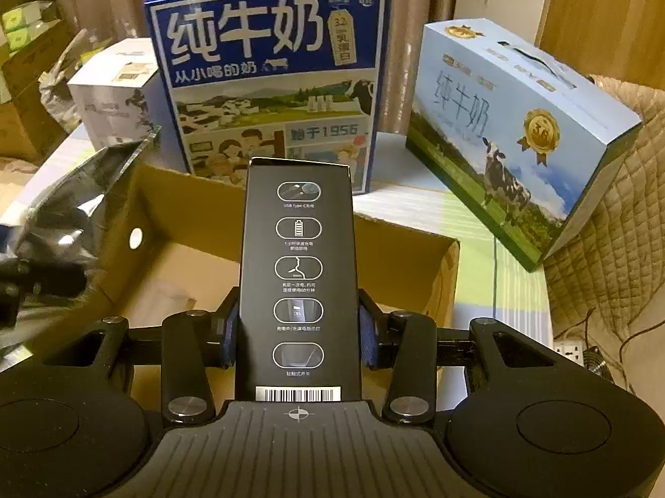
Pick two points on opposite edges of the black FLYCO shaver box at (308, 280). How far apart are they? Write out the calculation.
Real size ≈ 3.7 cm
Edge pixels: (240, 279), (355, 282)
Size in the image = √((355 − 240)² + (282 − 279)²) = 115 px
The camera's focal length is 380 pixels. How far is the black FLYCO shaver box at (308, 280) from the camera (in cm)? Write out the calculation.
Distance = focal length × real size ÷ size in the image = 380 × 3.7 ÷ 115 = 12.2 cm
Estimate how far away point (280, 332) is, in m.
0.109
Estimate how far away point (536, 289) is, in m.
0.378
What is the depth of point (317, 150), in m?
0.428
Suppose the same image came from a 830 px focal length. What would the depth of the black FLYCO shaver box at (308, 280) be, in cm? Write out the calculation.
Distance = focal length × real size ÷ size in the image = 830 × 3.7 ÷ 115 = 26.7 cm
